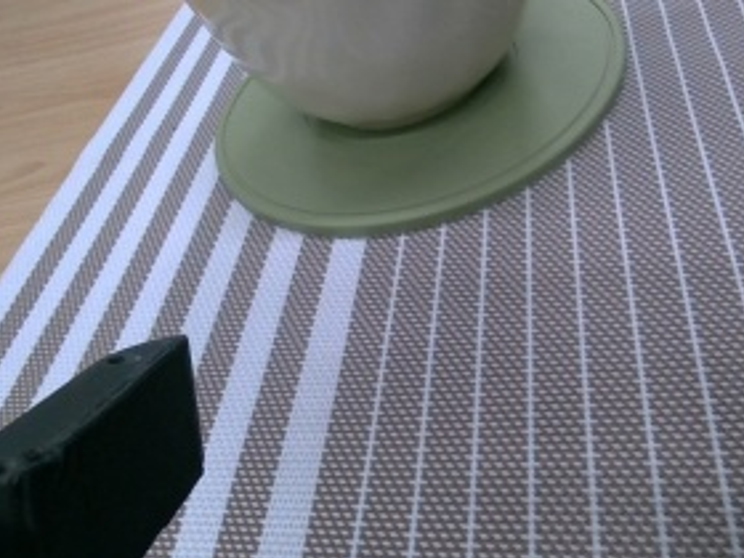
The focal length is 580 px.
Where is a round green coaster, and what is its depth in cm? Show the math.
Position in the image: (328, 179)
Edges: (226, 185), (622, 72)
Apparent size = sqrt((622 - 226)^2 + (185 - 72)^2) = 412 px
Physical size ≈ 14.3 cm
Distance from the camera = focal length * physical size / apparent size = 580 * 14.3 / 412 = 20.1 cm
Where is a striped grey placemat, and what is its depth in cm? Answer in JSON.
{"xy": [484, 378], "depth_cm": 14.3}
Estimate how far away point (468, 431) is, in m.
0.135
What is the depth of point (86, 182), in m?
0.246
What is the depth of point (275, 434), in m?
0.148
